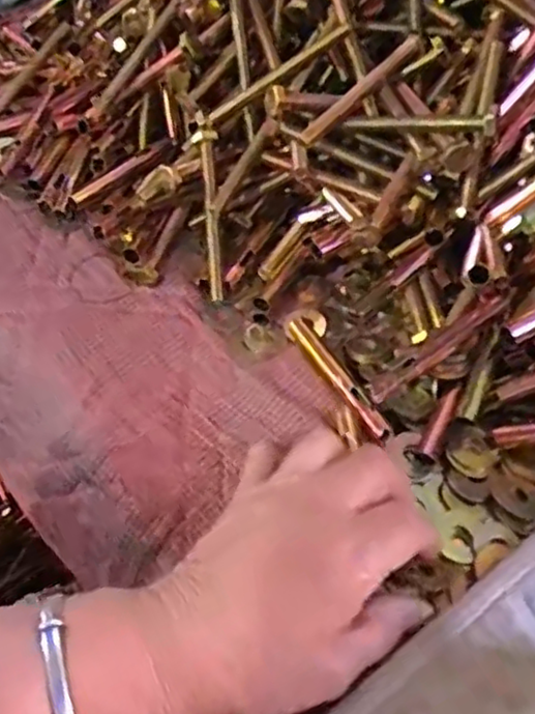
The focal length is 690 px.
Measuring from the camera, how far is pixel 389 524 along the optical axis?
28.9cm

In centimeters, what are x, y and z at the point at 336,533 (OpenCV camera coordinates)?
(2.7, 6.9, 28.1)

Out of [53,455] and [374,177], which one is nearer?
[53,455]

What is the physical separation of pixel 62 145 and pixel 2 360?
16.5cm

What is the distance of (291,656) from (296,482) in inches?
2.75

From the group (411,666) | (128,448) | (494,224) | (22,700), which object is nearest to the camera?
(22,700)

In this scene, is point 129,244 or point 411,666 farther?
point 129,244

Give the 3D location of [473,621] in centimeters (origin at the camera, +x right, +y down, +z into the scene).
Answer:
(8.4, 10.7, 29.8)

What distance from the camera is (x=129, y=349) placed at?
0.39 metres

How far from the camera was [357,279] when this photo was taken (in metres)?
0.43

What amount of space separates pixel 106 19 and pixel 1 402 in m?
0.28

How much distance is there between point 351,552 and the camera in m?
0.28

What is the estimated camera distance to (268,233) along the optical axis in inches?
17.09

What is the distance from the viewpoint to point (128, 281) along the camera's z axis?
1.351 feet

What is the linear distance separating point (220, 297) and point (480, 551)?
0.20 meters

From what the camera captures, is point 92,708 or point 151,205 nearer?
point 92,708

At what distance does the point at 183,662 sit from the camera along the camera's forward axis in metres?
0.25

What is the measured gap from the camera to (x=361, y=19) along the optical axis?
0.42 metres

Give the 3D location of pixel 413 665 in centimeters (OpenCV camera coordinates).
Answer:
(5.7, 12.0, 28.6)

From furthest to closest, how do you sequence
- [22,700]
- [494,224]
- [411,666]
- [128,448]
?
[494,224], [128,448], [411,666], [22,700]

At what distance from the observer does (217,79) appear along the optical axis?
0.43m

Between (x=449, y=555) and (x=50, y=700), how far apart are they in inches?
7.02
